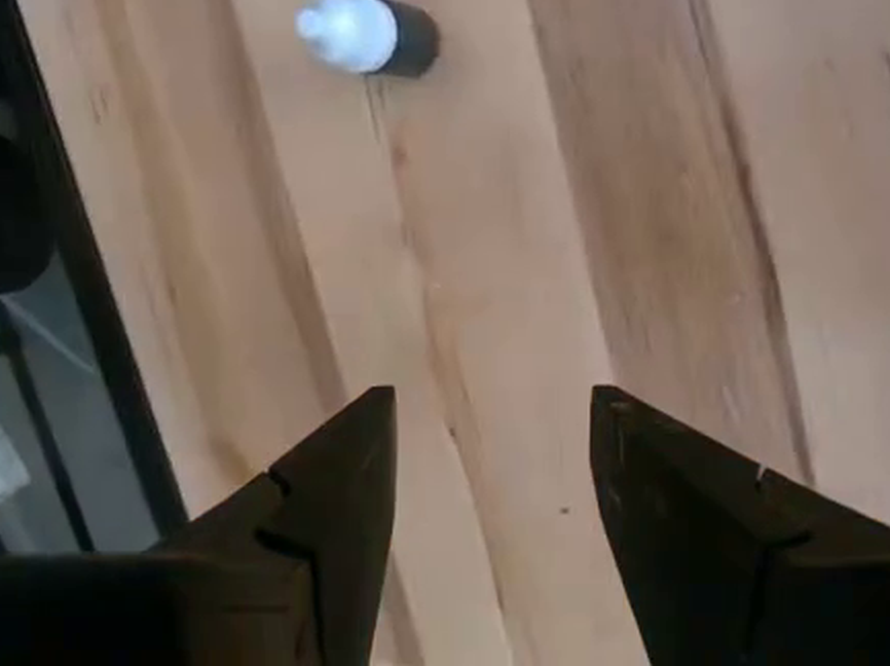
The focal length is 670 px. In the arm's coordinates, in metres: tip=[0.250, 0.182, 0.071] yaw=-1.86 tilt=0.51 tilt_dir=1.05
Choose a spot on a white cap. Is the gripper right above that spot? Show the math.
White cap: pixel (346, 19)
Going straight down, the gripper lands at: (615, 306)
Gap right in the picture ≈ -0.054 m
Gap up in the picture ≈ 0.069 m
Picture right, in the arm's axes = (cos(yaw), sin(yaw)) = (cos(-1.86), sin(-1.86)) = (-0.285, -0.958)
Picture up, in the arm's axes = (-sin(yaw), cos(yaw)) = (0.958, -0.285)
Move = gap right × picture right + gap up × picture up = -0.054 × (-0.285, -0.958) + 0.069 × (0.958, -0.285) = (0.081, 0.032) m
Goal = tip + move = (0.250, 0.182) + (0.081, 0.032) = (0.331, 0.214) m
Distance to move = √(0.081² + 0.032²) = 0.087 m
Lined up (within 0.02 m)? 0.087 ≥ 0.02, so no
